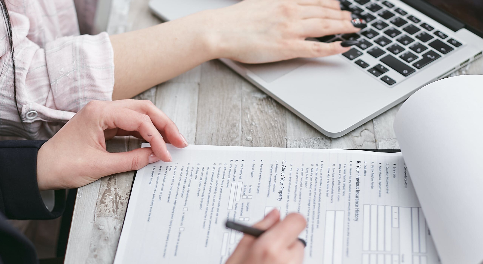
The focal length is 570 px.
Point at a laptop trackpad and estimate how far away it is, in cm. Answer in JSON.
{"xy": [275, 68], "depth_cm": 71.5}
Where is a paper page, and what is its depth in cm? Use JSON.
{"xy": [283, 184], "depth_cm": 58.0}
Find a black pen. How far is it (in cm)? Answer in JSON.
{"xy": [250, 229], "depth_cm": 47.6}
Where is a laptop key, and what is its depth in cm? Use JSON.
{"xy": [397, 65], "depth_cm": 68.4}
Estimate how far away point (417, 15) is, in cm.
75.3
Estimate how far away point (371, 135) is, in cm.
63.5
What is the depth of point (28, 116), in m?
0.645
